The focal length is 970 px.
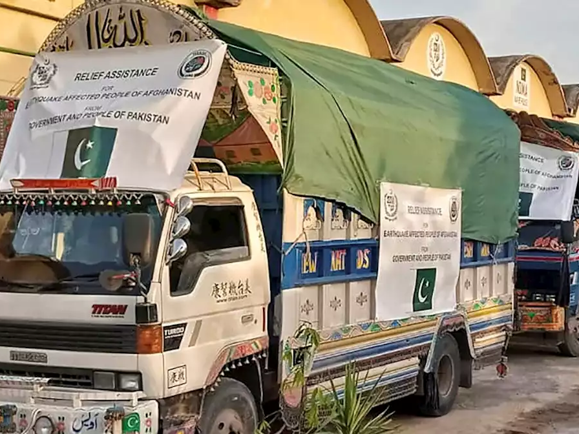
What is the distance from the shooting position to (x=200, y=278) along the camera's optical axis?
21.0ft

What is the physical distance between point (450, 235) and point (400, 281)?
3.51 ft

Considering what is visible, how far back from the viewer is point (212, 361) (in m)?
6.45

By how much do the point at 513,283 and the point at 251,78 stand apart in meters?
5.81

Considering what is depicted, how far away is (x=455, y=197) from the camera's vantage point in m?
9.91

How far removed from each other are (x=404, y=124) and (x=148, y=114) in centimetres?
308

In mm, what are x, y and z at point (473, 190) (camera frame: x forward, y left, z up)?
(10328, -1947, 283)

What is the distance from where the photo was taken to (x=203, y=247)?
261 inches

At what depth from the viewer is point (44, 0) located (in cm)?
1311

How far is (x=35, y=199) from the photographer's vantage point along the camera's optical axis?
21.1ft

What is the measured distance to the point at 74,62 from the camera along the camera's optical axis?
7554mm

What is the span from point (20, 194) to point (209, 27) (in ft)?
6.35

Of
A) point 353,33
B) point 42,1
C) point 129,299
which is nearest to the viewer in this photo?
point 129,299

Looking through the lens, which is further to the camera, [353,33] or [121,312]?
[353,33]

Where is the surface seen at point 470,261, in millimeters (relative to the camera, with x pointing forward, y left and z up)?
(10437, -1934, -479)

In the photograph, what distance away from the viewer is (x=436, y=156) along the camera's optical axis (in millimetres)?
9553

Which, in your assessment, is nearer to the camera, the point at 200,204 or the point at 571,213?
the point at 200,204

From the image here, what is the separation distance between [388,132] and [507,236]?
3120 mm

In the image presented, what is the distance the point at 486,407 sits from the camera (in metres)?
10.8

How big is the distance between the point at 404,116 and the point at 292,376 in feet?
9.66

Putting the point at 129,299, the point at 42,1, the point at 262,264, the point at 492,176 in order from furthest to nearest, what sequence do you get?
the point at 42,1
the point at 492,176
the point at 262,264
the point at 129,299

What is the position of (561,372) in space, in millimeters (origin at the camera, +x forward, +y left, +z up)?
(13483, -3733, -2137)

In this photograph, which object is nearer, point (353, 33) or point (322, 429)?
point (322, 429)
